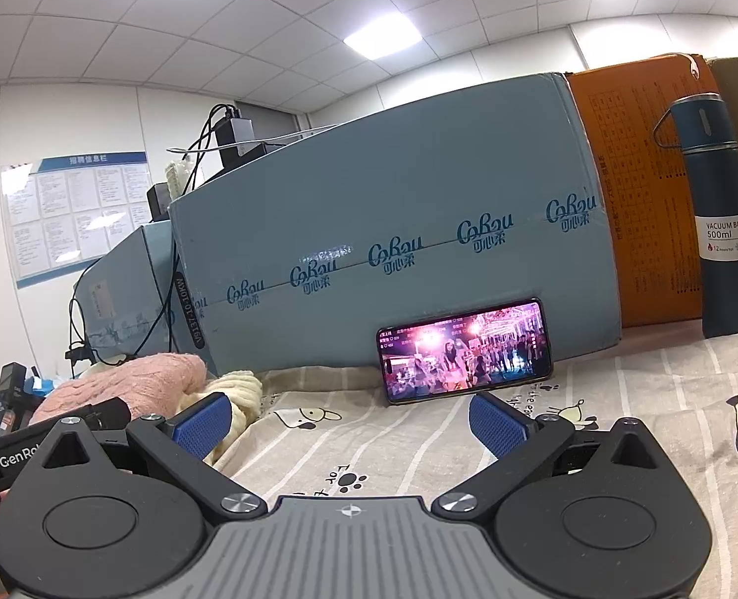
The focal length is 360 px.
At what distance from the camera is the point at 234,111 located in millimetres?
448

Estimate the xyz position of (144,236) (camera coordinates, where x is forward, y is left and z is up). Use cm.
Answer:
(44.5, 31.2, 9.0)

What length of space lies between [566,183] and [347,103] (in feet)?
13.573

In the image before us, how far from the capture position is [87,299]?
628 millimetres

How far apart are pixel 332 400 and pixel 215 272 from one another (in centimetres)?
19.8

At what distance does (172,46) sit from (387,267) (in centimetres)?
268.4

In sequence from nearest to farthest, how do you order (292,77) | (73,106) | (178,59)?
(73,106) < (178,59) < (292,77)

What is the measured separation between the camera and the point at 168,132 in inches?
93.68

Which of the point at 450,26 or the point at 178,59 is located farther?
the point at 450,26

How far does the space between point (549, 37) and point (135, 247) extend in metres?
4.149

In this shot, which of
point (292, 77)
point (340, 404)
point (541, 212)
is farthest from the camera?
point (292, 77)

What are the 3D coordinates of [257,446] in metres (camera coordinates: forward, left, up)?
(0.293, 0.096, -0.128)

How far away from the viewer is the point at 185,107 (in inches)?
100.30

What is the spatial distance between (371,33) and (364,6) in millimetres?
439

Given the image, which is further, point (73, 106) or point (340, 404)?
point (73, 106)

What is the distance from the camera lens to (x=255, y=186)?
14.43 inches

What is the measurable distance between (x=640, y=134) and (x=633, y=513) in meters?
0.392

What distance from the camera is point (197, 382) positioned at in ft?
1.075

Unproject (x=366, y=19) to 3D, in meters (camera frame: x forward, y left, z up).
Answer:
(2.330, -0.017, 2.238)

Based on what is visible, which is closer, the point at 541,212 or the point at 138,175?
the point at 541,212

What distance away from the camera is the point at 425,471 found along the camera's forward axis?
0.214 m

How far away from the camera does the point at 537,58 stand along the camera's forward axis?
9.493 ft

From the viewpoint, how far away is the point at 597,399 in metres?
0.236
